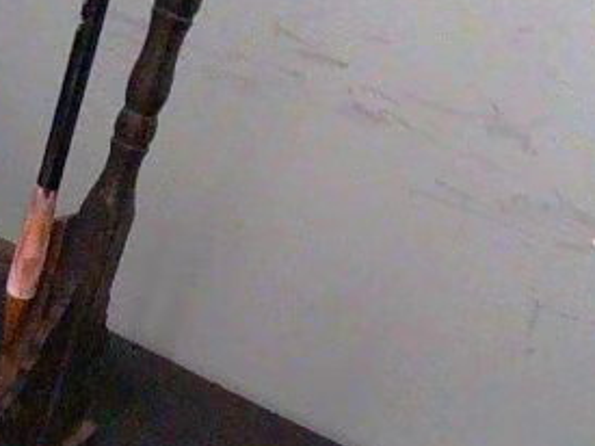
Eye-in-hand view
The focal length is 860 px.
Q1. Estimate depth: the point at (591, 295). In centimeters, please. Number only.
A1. 39.7

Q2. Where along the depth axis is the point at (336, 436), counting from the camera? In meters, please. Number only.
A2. 0.448

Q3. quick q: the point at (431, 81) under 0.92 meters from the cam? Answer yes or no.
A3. Yes

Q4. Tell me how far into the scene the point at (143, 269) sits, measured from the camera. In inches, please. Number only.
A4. 18.1

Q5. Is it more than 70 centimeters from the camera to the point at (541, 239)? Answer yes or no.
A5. No

